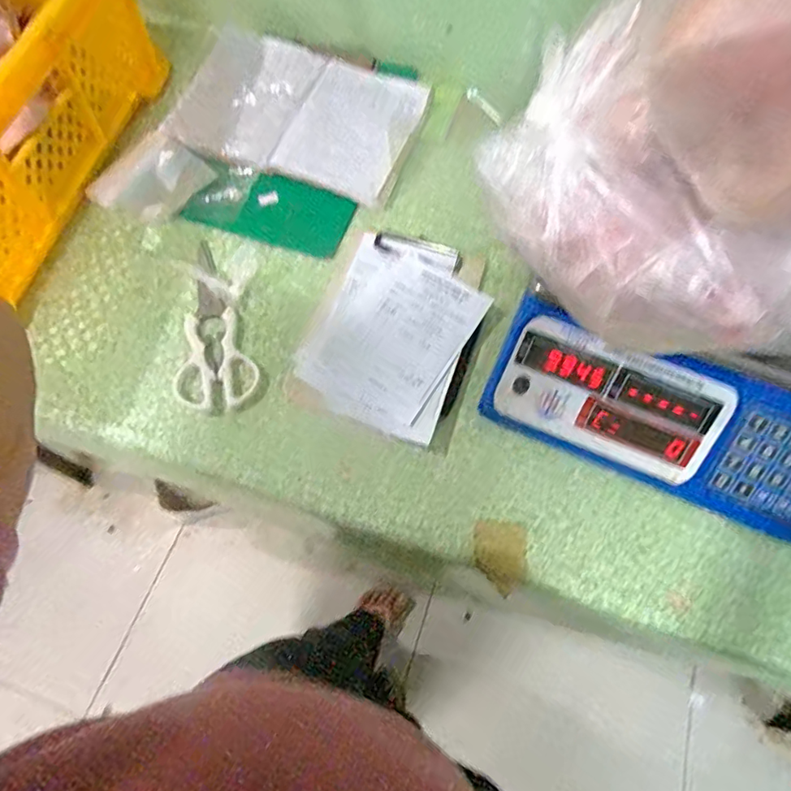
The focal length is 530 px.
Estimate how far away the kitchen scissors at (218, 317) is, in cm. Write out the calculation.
Edges: (205, 242), (205, 414)
Actual span across the line of sight ≈ 17.3 cm
Apparent span = 414 - 242 = 172 px
Depth = focal length · actual span / apparent span = 530 · 17.3 / 172 = 53.3 cm
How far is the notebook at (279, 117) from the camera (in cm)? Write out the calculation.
Edges: (190, 81), (407, 149)
Actual span across the line of sight ≈ 28.0 cm
Apparent span = √((407 - 190)² + (149 - 81)²) = 227 px
Depth = focal length · actual span / apparent span = 530 · 28.0 / 227 = 65.4 cm
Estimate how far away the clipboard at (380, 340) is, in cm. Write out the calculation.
Edges: (437, 244), (357, 423)
Actual span across the line of sight ≈ 19.9 cm
Apparent span = √((437 - 357)² + (423 - 244)²) = 196 px
Depth = focal length · actual span / apparent span = 530 · 19.9 / 196 = 53.8 cm
